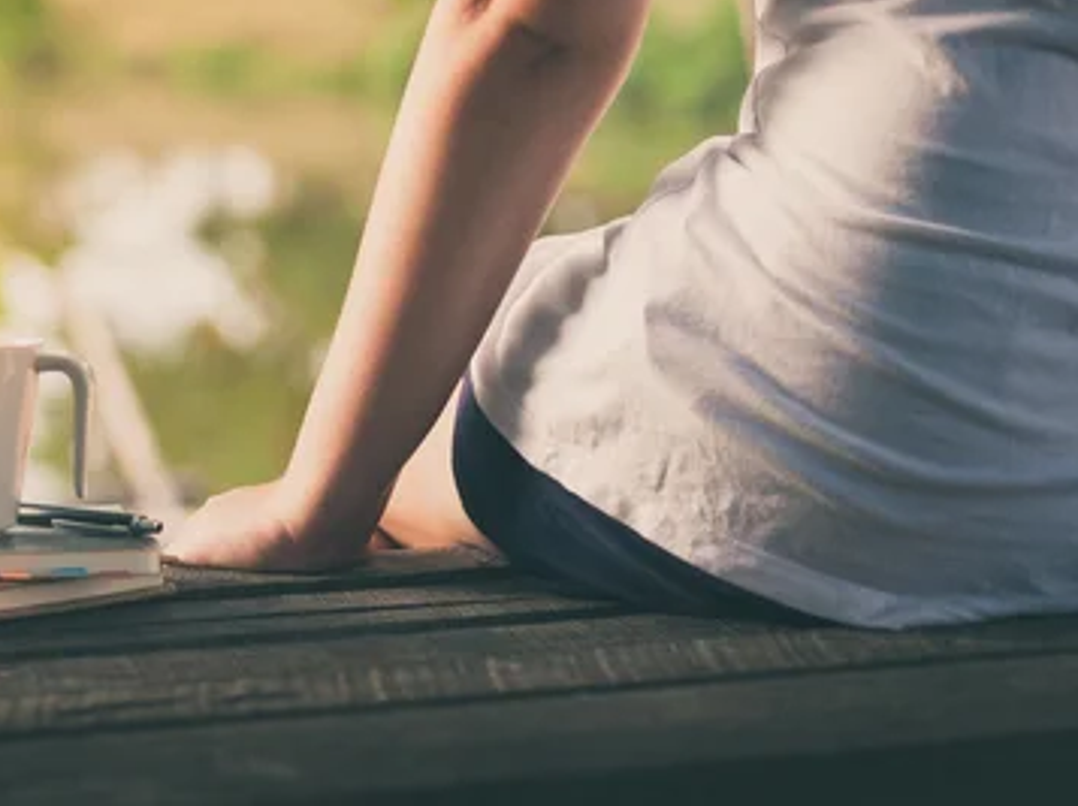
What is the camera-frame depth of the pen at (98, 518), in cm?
212.3
